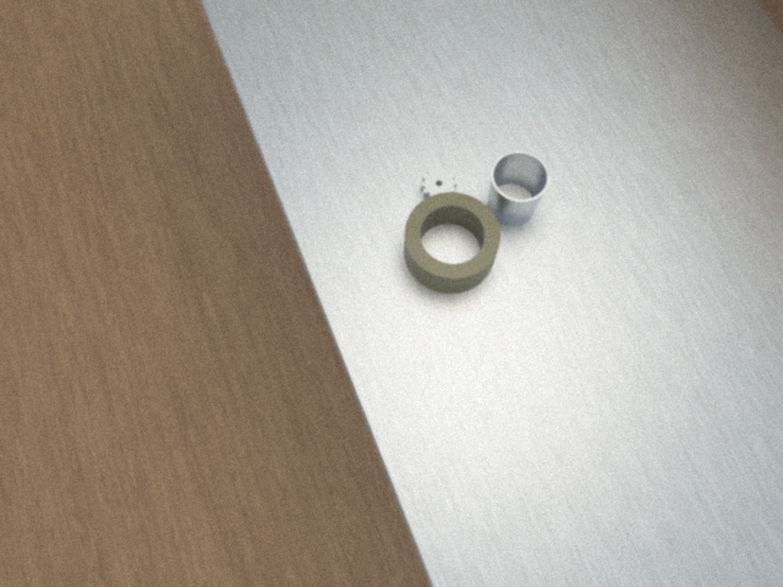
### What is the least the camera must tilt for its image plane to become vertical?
68°

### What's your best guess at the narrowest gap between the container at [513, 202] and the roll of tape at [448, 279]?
1.3 cm

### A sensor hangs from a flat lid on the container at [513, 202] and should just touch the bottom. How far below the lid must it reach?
6.8 cm

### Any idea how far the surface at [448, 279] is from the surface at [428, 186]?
14.2 cm

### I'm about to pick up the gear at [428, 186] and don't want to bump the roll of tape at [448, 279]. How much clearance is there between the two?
0.8 cm

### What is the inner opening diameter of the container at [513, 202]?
6.4 cm

